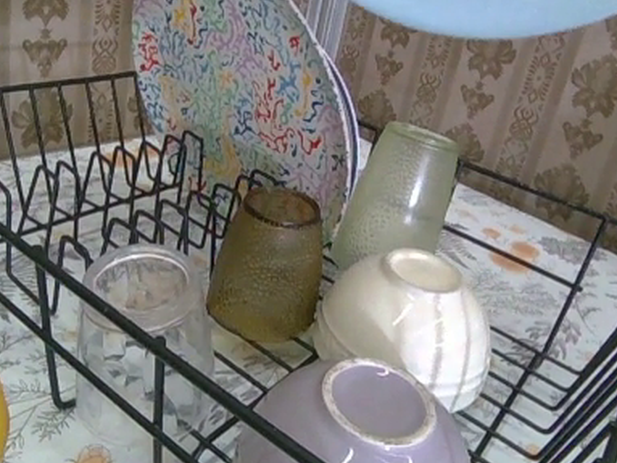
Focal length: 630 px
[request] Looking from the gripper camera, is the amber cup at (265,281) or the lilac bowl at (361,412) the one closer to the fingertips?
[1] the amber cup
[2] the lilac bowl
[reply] 2
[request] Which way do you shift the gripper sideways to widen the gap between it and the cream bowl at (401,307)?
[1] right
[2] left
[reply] 2
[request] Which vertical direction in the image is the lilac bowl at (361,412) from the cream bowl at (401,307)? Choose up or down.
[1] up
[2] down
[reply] 2
